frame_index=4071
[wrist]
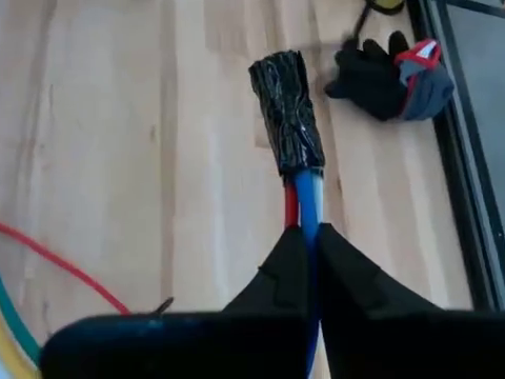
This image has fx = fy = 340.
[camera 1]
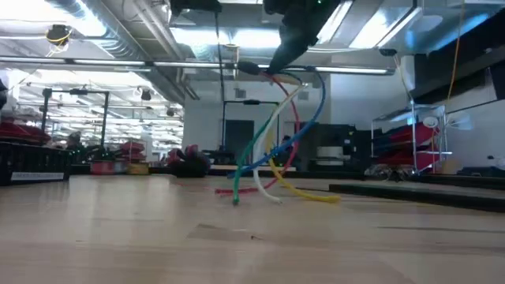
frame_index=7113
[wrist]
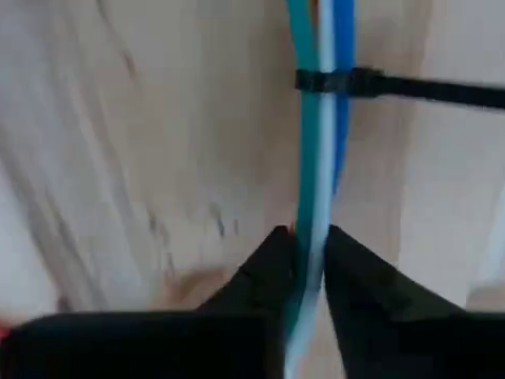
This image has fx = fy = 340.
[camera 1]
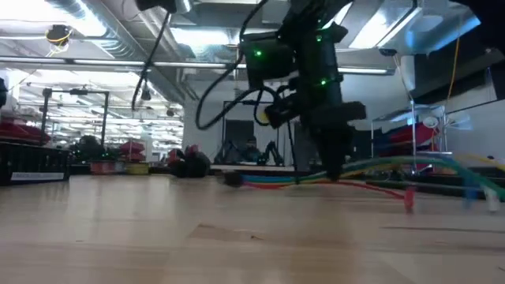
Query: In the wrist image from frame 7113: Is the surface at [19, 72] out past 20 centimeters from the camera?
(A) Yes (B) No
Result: (B)
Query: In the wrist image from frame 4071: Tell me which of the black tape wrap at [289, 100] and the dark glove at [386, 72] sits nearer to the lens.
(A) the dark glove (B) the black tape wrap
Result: (B)
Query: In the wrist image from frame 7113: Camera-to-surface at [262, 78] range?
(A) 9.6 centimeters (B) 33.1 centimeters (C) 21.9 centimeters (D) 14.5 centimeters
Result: (A)
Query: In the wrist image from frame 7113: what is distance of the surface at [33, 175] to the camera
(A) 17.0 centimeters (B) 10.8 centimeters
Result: (B)
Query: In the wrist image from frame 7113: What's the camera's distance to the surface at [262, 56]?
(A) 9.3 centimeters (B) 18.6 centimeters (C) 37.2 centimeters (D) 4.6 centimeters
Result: (A)
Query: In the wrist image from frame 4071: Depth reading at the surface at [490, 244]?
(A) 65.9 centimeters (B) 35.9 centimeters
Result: (B)
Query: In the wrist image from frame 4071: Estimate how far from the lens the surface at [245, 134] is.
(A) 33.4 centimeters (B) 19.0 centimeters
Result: (A)
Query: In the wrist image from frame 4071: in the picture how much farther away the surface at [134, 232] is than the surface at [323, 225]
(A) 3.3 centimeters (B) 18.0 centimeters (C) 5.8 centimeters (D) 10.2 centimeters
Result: (B)
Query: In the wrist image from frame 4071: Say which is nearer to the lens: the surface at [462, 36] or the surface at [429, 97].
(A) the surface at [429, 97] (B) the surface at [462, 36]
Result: (A)
